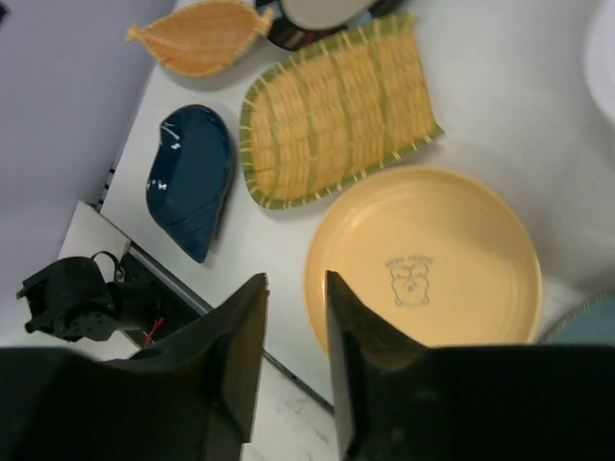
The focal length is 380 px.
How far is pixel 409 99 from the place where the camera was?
0.339m

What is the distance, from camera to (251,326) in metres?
0.102

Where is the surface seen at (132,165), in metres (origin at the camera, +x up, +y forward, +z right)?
(0.108, 0.603, -0.283)

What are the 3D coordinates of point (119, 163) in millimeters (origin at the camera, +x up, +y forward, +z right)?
(116, 628, -316)

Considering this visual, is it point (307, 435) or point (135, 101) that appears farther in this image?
point (135, 101)

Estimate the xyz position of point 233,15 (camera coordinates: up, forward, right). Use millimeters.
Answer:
(277, 479, -97)

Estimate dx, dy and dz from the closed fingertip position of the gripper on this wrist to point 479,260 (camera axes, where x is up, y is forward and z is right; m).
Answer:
(-0.003, 0.158, 0.144)

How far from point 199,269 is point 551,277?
38.2cm

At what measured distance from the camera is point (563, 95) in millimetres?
292

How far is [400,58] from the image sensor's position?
1.145ft

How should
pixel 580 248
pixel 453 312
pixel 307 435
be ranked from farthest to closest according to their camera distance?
pixel 307 435, pixel 453 312, pixel 580 248

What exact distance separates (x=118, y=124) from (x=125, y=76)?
83mm

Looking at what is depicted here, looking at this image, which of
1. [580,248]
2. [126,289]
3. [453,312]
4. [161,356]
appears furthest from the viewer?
[126,289]

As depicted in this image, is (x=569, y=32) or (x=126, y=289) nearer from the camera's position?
(x=569, y=32)

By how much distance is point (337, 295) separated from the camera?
0.114 metres

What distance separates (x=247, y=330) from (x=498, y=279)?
0.260 m

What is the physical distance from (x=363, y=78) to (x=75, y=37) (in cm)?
47.4

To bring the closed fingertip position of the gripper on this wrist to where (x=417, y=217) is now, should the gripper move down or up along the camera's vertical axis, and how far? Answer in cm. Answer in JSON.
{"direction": "up", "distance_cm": 3.3}

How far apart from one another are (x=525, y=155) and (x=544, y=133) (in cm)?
2.1

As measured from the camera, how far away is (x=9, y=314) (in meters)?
0.659

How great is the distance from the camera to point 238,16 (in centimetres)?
46.8

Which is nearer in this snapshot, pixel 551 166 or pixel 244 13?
pixel 551 166

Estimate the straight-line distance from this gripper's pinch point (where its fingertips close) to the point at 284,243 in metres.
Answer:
0.269

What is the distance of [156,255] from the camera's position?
538 millimetres

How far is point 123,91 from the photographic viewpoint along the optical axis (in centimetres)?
65.0

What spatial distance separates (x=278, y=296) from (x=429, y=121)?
9.10 inches

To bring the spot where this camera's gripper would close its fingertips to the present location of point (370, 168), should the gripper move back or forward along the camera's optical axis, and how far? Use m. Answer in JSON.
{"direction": "forward", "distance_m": 0.192}
